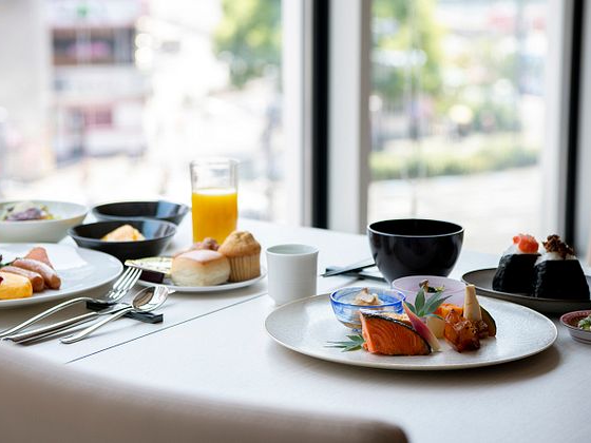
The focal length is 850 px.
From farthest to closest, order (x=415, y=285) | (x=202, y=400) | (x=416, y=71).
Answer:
(x=416, y=71), (x=415, y=285), (x=202, y=400)

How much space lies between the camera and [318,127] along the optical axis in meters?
2.66

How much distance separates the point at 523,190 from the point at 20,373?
3.49m

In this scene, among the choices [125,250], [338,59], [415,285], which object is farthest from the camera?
[338,59]

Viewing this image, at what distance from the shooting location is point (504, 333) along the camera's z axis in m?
1.05

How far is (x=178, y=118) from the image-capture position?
322 cm

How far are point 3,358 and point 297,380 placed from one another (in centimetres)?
42

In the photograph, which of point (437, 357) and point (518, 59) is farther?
point (518, 59)

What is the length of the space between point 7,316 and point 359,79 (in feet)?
5.33

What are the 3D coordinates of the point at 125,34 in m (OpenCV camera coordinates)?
(-0.70, -0.77, 3.46)

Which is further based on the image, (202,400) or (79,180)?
(79,180)

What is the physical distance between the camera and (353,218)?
265 cm

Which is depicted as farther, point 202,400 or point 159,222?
point 159,222

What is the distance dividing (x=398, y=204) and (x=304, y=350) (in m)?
2.28

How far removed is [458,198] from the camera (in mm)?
3605

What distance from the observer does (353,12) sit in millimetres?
2510

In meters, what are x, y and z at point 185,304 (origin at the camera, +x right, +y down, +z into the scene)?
(-0.16, 0.12, 1.21)

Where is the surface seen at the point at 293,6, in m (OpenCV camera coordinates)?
(0.00, -0.65, 2.58)

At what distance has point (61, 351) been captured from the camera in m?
1.00

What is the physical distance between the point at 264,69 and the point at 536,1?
4.05 feet

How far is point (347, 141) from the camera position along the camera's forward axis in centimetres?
261

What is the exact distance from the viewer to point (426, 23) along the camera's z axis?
340 cm

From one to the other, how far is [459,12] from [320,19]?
1.11m
